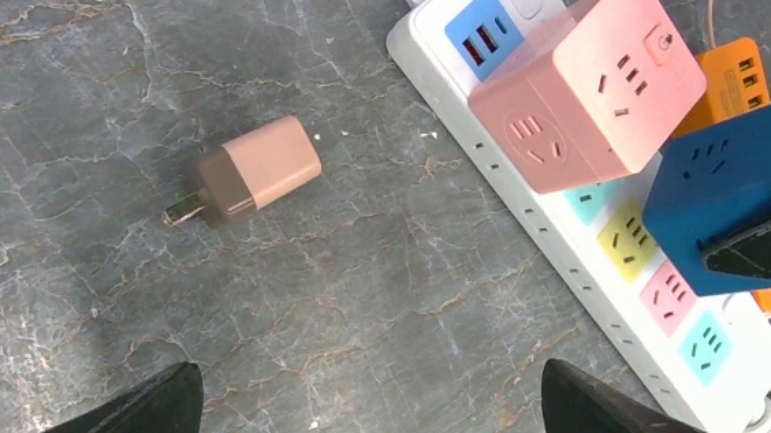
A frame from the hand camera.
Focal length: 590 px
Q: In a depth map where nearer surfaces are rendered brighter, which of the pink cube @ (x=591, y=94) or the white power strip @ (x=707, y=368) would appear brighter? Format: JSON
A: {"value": "the pink cube"}
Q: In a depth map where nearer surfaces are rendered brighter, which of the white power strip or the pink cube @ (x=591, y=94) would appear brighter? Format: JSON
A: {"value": "the pink cube"}
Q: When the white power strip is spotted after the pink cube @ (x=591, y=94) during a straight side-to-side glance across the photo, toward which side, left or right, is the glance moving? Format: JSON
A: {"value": "right"}
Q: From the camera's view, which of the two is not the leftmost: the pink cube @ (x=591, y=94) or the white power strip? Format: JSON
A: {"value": "the white power strip"}
